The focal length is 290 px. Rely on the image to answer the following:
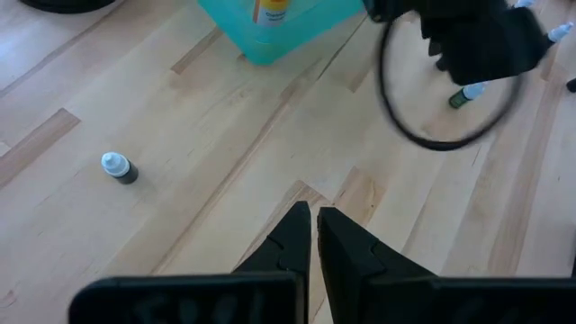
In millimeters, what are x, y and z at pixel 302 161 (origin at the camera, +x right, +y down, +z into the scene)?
(13, -3, 303)

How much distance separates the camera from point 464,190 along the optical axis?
33.2 centimetres

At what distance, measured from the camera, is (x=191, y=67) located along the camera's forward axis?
311mm

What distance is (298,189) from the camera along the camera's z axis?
0.293m

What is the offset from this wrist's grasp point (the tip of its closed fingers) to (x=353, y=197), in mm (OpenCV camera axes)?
(55, 15, 192)

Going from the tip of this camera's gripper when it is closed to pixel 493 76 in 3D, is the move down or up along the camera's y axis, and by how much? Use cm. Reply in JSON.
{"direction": "up", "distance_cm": 8.4}

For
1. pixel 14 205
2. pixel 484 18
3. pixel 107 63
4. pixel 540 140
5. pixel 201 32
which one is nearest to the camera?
pixel 484 18

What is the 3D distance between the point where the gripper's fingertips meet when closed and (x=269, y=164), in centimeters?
18.9

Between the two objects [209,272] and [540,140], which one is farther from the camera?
[540,140]

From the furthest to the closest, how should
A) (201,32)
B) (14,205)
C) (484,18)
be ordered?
(201,32), (14,205), (484,18)

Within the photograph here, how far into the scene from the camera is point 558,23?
0.468m

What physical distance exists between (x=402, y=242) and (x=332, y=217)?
238mm

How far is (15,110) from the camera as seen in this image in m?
0.262

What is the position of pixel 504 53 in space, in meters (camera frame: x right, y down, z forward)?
(0.150, -0.078, 0.203)

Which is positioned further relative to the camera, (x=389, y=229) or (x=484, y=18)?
(x=389, y=229)

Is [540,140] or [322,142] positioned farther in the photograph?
[540,140]

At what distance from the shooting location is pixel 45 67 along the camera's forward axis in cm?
27.9

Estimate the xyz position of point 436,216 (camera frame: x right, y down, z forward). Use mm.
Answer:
(159, 56, 315)

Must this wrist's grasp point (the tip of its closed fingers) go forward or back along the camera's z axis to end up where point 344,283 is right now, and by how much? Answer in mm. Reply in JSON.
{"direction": "back", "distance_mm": 36}

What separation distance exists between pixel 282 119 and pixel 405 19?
0.795ft

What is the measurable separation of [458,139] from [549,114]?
0.538ft

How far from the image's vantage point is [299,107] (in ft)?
1.058

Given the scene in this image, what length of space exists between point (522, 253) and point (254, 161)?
31.4 centimetres

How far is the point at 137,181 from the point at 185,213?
0.175ft

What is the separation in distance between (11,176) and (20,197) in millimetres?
21

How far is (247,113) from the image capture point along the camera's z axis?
307 millimetres

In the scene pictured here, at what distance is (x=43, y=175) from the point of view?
25.0cm
